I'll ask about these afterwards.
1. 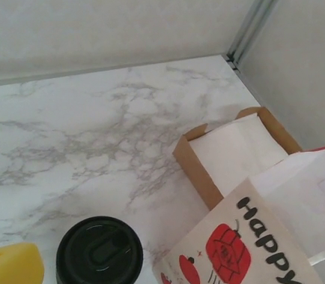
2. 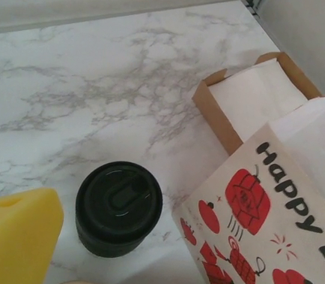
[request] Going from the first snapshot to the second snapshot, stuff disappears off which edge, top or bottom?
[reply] Top.
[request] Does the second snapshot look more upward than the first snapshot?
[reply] No.
